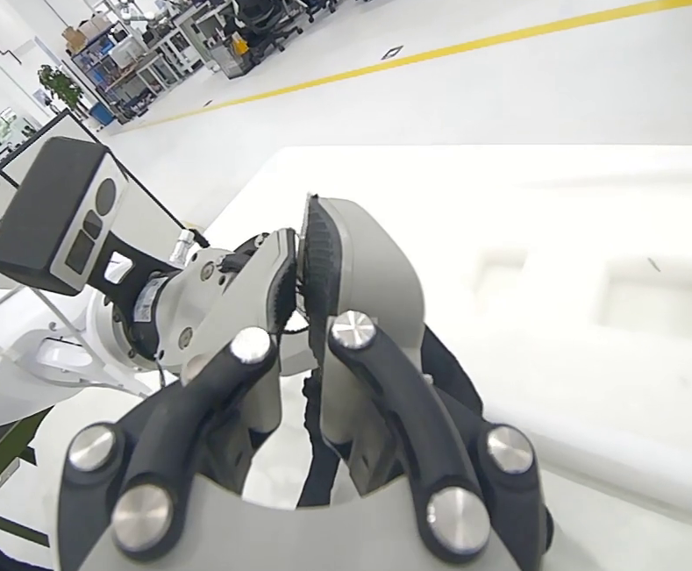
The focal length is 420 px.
So how far away from us is the surface at (35,71) in this picture (cm)? No need to be exact. Spell it out.
five hundred sixty-three centimetres
For the surface at (442,82) and the surface at (202,3), whose distance to the camera is larger?
the surface at (202,3)
For the log: distance between the surface at (202,3) and the surface at (98,450) (cm)? No need to be exact. Spell it out.
five hundred seventy-four centimetres
Next: depth of the surface at (36,108) minus depth of the surface at (98,450). Report lengths in cm. No need to be exact. Spell it out.
five hundred seventy-three centimetres
